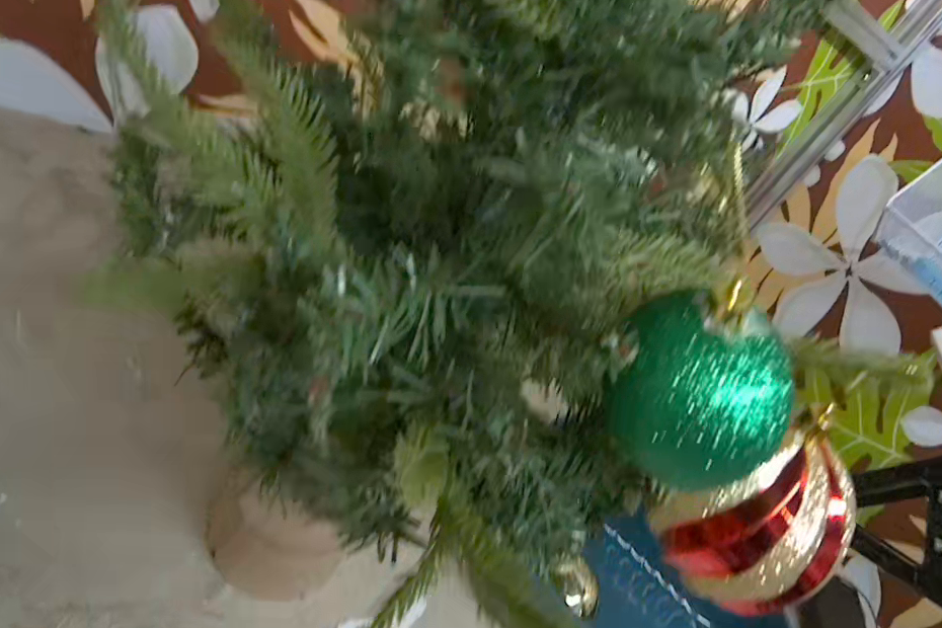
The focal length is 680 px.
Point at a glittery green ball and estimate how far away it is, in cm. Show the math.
Location: (704, 390)
Edges: (623, 372), (790, 417)
Apparent span = √((790 - 623)² + (417 - 372)²) = 173 px
Physical span ≈ 4.9 cm
Distance from the camera = focal length × physical span / apparent span = 680 × 4.9 / 173 = 19.3 cm
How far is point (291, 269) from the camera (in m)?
0.222
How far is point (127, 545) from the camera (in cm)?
34.9
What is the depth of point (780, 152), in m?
0.911
